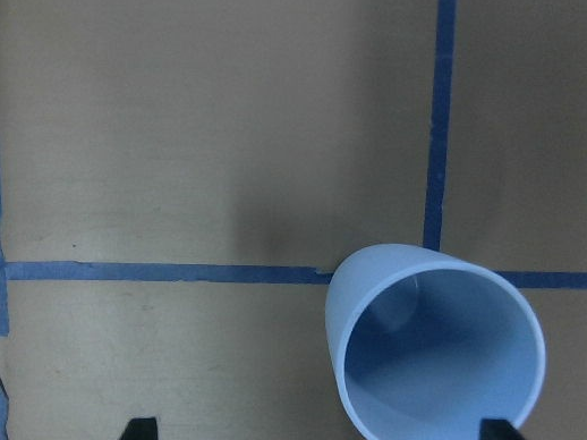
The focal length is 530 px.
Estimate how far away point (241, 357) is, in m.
0.303
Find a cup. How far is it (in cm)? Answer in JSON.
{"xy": [437, 347], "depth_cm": 27.2}
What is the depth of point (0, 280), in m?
0.289
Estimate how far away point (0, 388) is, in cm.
29.8
